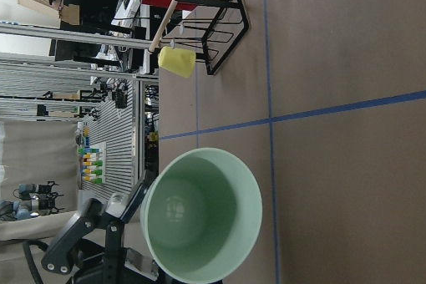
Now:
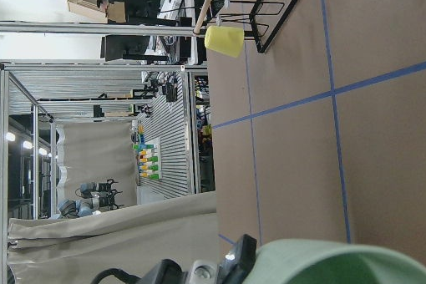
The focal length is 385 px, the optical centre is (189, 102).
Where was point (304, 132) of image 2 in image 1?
[243, 152]
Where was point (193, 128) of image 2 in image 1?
[140, 135]
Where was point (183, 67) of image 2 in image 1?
[134, 75]
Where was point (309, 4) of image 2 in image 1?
[255, 38]
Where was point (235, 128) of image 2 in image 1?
[182, 141]
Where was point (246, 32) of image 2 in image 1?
[198, 55]
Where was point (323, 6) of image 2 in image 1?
[267, 42]
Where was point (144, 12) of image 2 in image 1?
[99, 17]
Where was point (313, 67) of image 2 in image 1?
[255, 95]
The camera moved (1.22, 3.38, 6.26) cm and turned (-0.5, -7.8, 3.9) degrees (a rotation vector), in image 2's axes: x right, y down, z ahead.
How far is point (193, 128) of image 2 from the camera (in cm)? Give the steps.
Match in image 1: (140, 135)
Lens distortion: small
Without the rotation = (140, 135) rotated by (0.5, 7.8, -3.9) degrees = (195, 133)
Shift in y = 133 - 128 = 5 px, too small to triangulate
Estimated depth ≈ 209.0 cm
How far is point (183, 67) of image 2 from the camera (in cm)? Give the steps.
Match in image 1: (134, 75)
Lens distortion: small
Without the rotation = (134, 75) rotated by (0.5, 7.8, -3.9) degrees = (185, 74)
Shift in y = 74 - 67 = 7 px, too small to triangulate
Estimated depth ≈ 212.6 cm
